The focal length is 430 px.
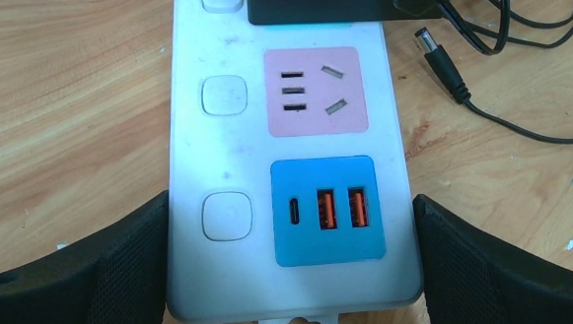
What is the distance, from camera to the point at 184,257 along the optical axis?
0.13 m

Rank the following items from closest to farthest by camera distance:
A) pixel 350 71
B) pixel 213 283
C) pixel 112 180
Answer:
pixel 213 283 → pixel 350 71 → pixel 112 180

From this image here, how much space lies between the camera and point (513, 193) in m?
0.17

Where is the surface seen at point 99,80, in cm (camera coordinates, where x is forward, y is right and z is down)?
(18.2, -7.9, -3.5)

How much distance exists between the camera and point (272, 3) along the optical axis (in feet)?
0.46

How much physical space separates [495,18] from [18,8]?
21.9 cm

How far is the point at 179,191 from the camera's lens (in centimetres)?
13.5

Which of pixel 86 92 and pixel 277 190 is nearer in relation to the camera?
pixel 277 190

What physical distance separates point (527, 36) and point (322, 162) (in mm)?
127

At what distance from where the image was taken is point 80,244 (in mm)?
102

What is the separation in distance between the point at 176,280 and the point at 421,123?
4.47 inches

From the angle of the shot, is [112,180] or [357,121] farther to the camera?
[112,180]

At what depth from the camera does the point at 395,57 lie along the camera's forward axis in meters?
0.19

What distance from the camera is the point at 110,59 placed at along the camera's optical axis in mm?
185

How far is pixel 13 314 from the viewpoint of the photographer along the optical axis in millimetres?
64

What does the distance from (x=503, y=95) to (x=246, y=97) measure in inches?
4.49

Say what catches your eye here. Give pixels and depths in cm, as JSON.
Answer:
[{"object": "blue USB panel", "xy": [329, 210], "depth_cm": 13.3}, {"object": "pink socket", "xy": [315, 92], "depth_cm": 14.5}, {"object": "strip", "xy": [192, 155], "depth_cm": 13.9}]

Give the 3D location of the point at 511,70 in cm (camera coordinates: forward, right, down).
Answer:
(18.4, 10.0, -4.1)
